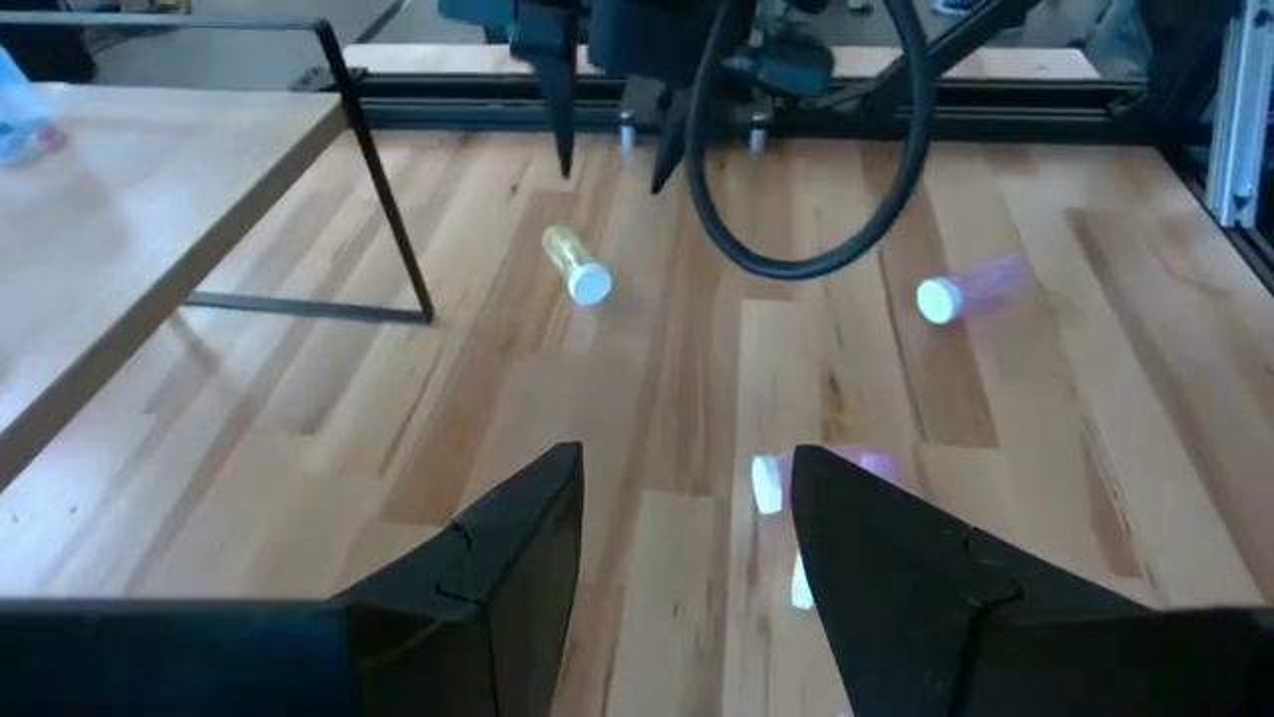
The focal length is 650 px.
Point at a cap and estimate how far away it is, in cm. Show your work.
Position in the image: (767, 480)
Edges: (767, 455), (767, 514)
Span in pixels = 514 - 455 = 59 px
Real span ≈ 2.8 cm
Depth = focal length * real span / span in pixels = 650 * 2.8 / 59 = 30.8 cm
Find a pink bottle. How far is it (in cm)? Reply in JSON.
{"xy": [952, 295], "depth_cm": 36.3}
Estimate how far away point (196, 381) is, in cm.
37.7
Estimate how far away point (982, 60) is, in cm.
58.1
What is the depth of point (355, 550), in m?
0.296
